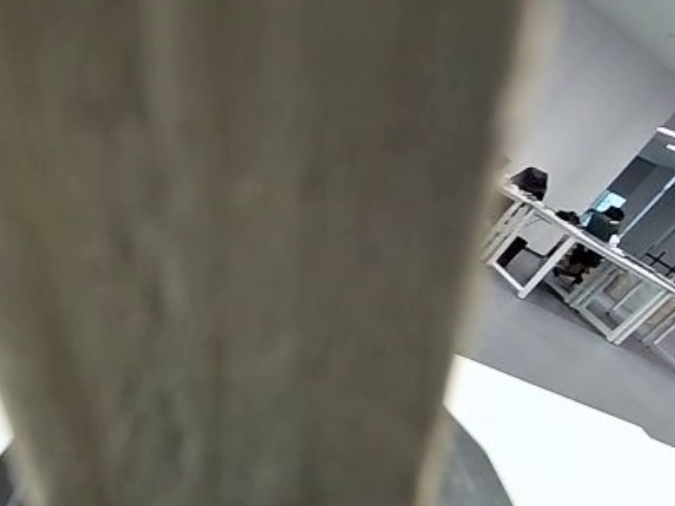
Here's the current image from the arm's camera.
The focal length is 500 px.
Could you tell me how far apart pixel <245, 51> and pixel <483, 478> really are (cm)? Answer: 6.1
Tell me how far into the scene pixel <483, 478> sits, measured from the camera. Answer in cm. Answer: 7.0
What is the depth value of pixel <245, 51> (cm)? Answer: 4.2
